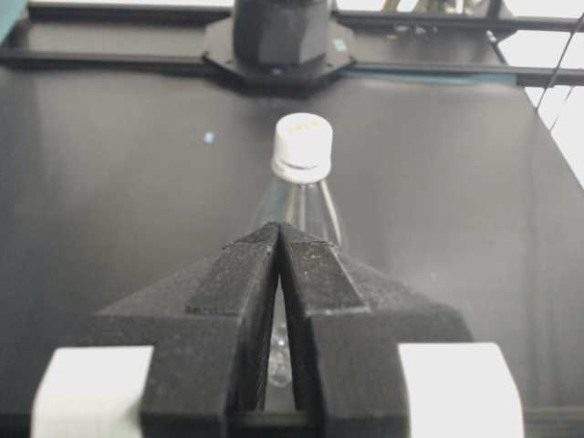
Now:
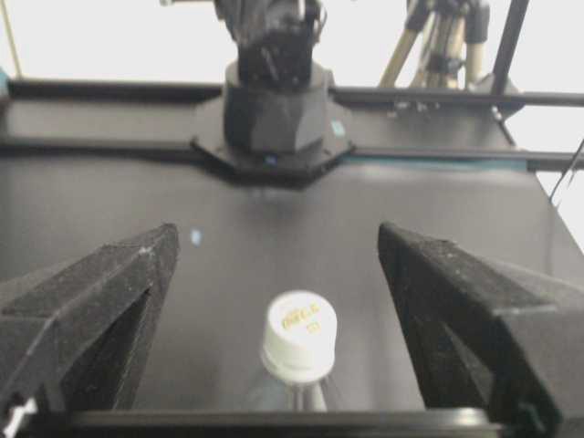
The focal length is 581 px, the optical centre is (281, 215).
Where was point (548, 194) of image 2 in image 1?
[535, 106]
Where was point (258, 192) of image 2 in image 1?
[265, 101]
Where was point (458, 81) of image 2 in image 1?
[456, 6]
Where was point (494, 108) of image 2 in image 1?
[488, 31]
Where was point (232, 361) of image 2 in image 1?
[243, 230]
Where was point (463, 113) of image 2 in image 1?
[459, 36]
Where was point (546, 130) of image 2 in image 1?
[536, 51]
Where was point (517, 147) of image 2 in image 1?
[508, 65]
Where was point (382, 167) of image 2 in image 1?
[381, 81]
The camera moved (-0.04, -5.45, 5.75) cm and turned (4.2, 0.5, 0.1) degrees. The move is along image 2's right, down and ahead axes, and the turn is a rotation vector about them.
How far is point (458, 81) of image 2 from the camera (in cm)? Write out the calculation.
Same point in image 1: (456, 6)
Lens distortion: small
Without the rotation = (456, 6) rotated by (-4.2, -0.5, -0.1) degrees = (446, 53)
Parallax in y = 53 - 81 = -28 px
Pixels from centre = 53 - 215 = -162 px
Depth = (focal length * move down - pixels from centre * move ahead) / parallax = (581 * (-5.45) - (-162) * 5.75) / (-28) = (-3166.45 - (-931.5)) / (-28) = -2234.95 / (-28) = 79.8 cm
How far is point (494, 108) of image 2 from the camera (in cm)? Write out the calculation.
Same point in image 1: (488, 31)
Lens distortion: small
Without the rotation = (488, 31) rotated by (-4.2, -0.5, -0.1) degrees = (478, 77)
Parallax in y = 77 - 108 = -31 px
Pixels from centre = 77 - 215 = -138 px
Depth = (focal length * move down - pixels from centre * move ahead) / parallax = (581 * (-5.45) - (-138) * 5.75) / (-31) = (-3166.45 - (-793.5)) / (-31) = -2372.95 / (-31) = 76.5 cm
